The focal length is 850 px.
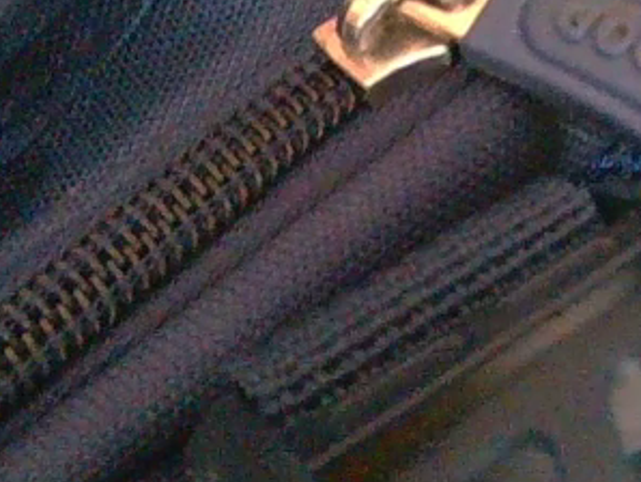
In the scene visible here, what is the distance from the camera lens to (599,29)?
7.1 centimetres

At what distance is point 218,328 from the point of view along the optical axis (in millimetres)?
76

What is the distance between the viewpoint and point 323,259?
0.246 feet

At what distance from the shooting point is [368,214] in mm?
74
